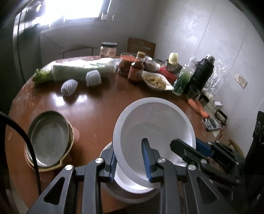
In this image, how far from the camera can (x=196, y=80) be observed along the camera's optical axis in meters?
0.473

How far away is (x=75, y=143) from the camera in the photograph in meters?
0.223

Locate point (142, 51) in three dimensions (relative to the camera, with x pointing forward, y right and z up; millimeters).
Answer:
(1174, 156, 862)

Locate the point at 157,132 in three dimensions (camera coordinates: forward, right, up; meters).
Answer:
(0.154, 0.041, -0.027)

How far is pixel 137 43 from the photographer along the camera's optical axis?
107.7 cm

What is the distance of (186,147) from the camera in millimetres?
101

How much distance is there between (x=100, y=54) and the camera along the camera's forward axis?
505 millimetres

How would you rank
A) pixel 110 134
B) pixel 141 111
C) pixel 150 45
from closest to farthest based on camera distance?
1. pixel 141 111
2. pixel 110 134
3. pixel 150 45

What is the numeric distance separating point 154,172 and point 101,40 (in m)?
1.459

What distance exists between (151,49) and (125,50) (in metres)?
0.384

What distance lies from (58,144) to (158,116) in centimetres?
21.6

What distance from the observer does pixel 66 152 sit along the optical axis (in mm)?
158

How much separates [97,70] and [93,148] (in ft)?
0.996

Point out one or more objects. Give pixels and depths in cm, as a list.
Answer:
- wrapped cabbage (82, 70): 33.8 cm
- white bowl (157, 125): 15.5 cm
- green bottle (183, 79): 43.9 cm
- sauce bottle (137, 69): 41.0 cm
- metal plate (47, 140): 17.5 cm
- black flask (201, 72): 42.4 cm

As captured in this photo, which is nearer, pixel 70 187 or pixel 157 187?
pixel 70 187

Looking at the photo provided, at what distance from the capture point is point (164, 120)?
0.482ft

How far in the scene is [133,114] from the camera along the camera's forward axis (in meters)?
0.121

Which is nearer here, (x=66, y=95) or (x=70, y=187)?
(x=70, y=187)
